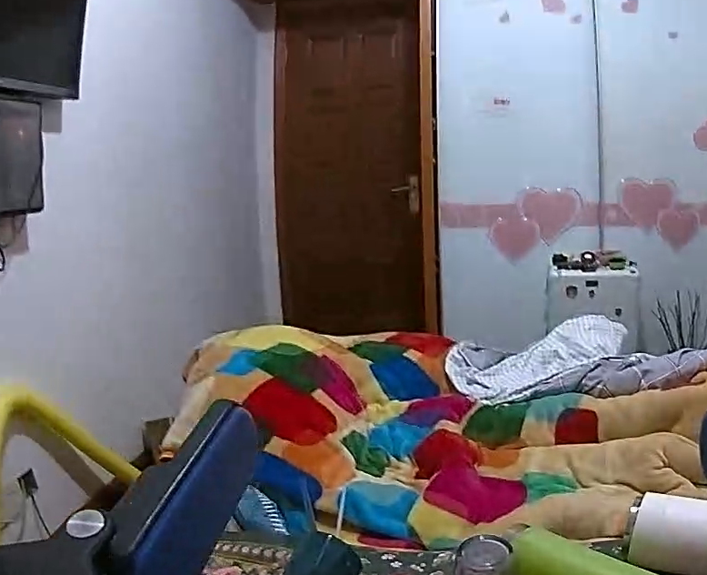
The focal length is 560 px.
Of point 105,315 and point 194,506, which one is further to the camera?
point 105,315

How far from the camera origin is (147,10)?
1867mm

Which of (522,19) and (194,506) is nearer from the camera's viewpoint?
(194,506)

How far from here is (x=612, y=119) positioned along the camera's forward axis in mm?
2125

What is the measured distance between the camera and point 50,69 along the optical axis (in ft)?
4.290

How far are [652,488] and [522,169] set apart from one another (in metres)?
1.743

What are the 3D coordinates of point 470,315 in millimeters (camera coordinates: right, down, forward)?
(510, 123, 2422)

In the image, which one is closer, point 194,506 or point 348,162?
point 194,506

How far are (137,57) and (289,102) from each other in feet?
4.160

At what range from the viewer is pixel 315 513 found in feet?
2.707

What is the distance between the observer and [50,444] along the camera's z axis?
55.93 inches

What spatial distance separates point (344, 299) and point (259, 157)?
3.077ft

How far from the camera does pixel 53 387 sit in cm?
146.5

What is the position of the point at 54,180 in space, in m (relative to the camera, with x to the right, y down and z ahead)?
(-0.914, -0.293, 1.490)

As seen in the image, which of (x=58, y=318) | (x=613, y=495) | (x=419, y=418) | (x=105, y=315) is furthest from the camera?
(x=105, y=315)

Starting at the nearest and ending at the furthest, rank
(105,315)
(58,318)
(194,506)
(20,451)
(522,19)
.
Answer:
(194,506)
(20,451)
(58,318)
(105,315)
(522,19)

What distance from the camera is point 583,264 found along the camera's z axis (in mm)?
2040

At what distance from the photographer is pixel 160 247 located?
2.134 meters

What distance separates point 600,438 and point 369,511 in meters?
0.445

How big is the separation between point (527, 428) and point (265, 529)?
20.16 inches

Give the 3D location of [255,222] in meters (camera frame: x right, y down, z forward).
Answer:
(-0.559, -0.357, 3.129)

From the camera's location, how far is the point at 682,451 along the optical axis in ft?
2.538

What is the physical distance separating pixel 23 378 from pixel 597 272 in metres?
1.965
